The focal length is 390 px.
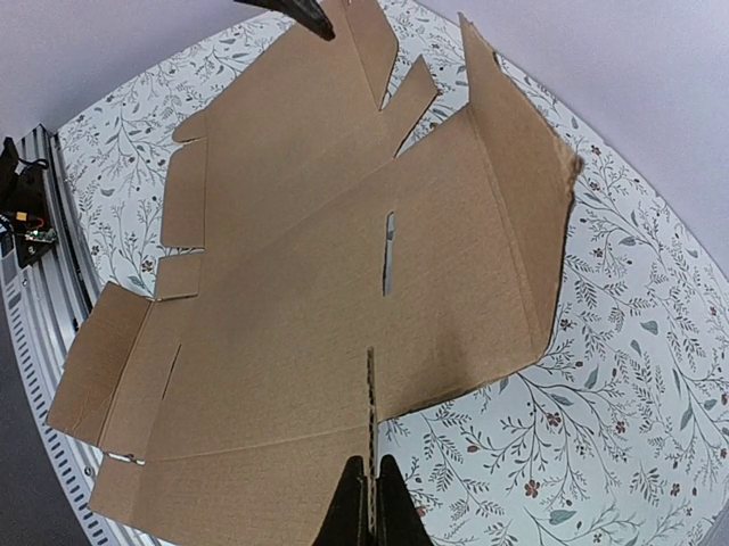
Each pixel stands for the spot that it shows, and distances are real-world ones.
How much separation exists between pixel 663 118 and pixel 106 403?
29.56 inches

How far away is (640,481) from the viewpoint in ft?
1.05

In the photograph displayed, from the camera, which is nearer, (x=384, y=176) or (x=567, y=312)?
(x=384, y=176)

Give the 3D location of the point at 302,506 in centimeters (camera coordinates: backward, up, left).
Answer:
(-12.4, -8.7, 2.4)

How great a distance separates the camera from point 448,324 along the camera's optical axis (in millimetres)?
132

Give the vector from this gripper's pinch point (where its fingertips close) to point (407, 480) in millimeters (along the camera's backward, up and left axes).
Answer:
(-237, -146, -37)

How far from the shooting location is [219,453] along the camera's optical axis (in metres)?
0.19

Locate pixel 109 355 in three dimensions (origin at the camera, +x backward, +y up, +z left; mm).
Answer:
(-328, -85, 259)

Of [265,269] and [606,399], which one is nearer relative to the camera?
[265,269]

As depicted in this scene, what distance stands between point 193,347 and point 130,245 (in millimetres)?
206

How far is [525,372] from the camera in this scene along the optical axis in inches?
14.67

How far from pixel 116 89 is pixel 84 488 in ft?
2.06

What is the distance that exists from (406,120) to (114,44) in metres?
0.62

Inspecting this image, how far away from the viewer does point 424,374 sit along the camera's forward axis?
12.8 centimetres

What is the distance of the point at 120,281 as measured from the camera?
40.2 cm

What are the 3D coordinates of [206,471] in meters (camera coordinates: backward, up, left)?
(-0.184, -0.111, 0.089)

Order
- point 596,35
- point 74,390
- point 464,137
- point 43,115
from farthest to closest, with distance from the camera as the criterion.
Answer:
point 43,115 > point 596,35 > point 74,390 > point 464,137

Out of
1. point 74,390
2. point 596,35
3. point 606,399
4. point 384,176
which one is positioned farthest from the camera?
point 596,35

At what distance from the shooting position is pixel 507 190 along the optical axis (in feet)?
0.43

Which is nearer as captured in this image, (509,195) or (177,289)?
(509,195)

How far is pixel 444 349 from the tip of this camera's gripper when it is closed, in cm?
5.0

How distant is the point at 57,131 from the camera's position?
512 millimetres

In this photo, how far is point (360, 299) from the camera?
180mm

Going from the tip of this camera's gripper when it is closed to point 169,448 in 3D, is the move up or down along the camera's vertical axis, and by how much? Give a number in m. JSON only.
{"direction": "down", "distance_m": 0.075}

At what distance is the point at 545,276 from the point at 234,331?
22.3 centimetres

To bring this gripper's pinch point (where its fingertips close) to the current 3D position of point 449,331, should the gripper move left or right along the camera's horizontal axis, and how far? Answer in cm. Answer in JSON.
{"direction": "right", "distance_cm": 2.7}

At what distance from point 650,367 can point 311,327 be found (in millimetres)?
420
